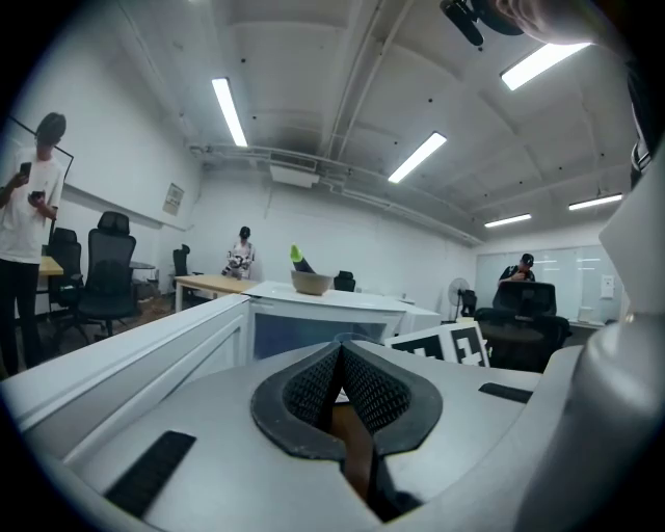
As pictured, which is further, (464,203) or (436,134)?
(464,203)

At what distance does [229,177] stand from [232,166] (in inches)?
11.77

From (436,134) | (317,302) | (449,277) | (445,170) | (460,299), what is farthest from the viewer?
(449,277)

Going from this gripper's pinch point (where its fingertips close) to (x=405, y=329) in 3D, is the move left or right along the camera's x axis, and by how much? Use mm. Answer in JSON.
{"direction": "right", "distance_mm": 156}

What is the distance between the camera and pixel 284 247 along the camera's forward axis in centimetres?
337.7

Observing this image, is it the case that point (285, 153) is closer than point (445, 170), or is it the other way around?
point (285, 153)

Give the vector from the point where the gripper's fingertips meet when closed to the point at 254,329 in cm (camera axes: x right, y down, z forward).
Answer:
(-17.1, 7.3, 16.5)

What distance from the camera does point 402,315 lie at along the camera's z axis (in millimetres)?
358

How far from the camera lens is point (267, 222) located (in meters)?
3.297

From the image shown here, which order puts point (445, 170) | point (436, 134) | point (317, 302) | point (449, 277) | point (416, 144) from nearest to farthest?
point (317, 302), point (436, 134), point (416, 144), point (445, 170), point (449, 277)

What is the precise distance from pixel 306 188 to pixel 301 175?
62.5 centimetres

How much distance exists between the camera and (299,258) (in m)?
0.329

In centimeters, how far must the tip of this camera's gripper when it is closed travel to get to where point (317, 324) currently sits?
23.0

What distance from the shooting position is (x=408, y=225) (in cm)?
413.6

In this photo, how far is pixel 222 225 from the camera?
9.988ft

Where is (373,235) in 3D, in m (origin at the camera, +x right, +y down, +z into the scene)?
(0.922, -0.771, 3.877)

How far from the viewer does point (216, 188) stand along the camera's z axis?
2986 mm

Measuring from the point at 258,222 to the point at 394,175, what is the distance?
9.675 ft

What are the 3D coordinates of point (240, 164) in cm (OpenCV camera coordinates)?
(-237.3, -249.3, 312.1)

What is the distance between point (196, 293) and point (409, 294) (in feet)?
17.915

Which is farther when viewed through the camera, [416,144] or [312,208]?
[312,208]

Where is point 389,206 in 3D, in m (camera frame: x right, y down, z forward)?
(1.234, -1.415, 3.499)

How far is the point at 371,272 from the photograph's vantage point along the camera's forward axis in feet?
12.578

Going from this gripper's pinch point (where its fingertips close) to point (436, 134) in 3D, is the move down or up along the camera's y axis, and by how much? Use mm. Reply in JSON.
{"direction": "up", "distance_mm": 1666}

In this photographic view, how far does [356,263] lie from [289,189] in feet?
7.857

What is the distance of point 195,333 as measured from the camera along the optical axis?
11.7cm

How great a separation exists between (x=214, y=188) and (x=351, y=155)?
3.308m
